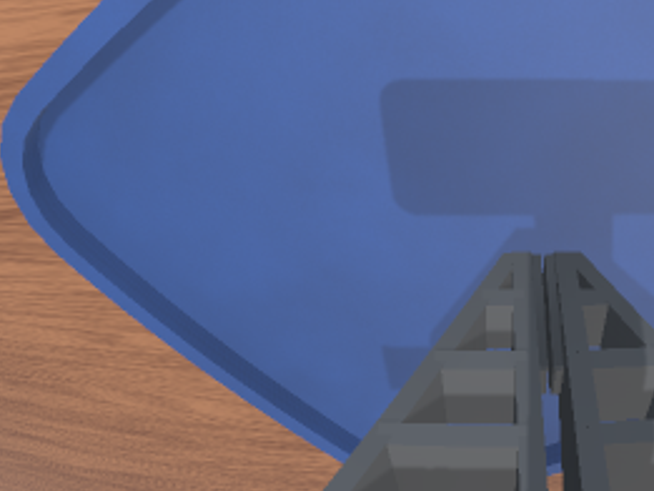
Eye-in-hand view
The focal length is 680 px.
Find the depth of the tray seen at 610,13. About 11.6 cm from the camera.
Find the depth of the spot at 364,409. About 22.6 cm from the camera.
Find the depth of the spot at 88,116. About 16.0 cm from the camera.
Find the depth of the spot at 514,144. About 14.1 cm from the camera.
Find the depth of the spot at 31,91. About 14.7 cm from the camera.
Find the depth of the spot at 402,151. About 14.9 cm from the camera.
